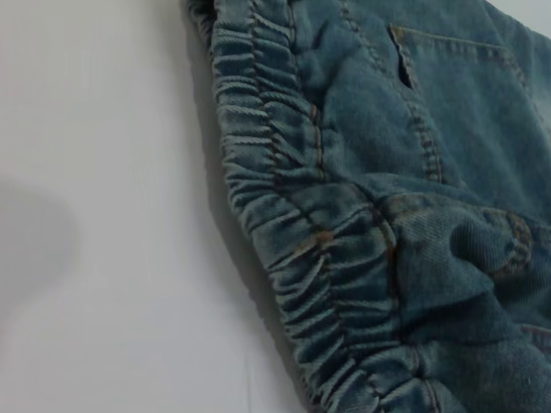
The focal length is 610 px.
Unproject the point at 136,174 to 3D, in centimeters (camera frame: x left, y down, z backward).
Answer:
(5.2, -1.2, -22.8)

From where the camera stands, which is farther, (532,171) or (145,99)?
(532,171)

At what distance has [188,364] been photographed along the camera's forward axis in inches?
8.34

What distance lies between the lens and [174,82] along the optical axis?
0.849ft

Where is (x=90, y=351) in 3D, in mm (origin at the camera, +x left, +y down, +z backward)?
(58, 46, -192)

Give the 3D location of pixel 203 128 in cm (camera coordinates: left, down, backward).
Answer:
(3.1, -3.3, -26.0)

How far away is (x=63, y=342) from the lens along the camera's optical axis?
7.42 inches

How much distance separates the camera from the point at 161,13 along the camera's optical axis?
10.64 inches

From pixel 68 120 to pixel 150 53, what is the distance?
0.055m

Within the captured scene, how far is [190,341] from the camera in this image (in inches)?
8.49

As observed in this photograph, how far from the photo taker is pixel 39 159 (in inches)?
8.13

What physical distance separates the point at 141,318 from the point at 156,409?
1.16 inches

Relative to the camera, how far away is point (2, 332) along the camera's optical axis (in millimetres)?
179

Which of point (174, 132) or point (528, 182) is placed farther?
point (528, 182)

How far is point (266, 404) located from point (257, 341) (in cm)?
2.3

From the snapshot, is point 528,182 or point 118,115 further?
point 528,182

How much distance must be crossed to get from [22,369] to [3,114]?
0.276 ft

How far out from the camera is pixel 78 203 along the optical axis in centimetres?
20.9

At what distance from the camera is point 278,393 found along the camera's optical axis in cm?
23.1

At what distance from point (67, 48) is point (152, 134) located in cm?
4.5

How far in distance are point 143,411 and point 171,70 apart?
0.139 m
